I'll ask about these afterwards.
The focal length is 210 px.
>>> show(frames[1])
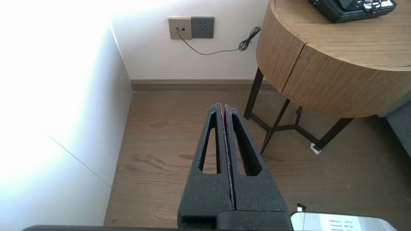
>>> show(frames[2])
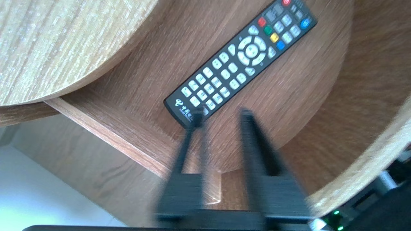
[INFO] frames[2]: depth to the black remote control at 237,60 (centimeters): 23.7
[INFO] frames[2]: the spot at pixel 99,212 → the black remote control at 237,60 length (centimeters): 88.8
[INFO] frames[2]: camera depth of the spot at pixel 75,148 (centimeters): 80.4
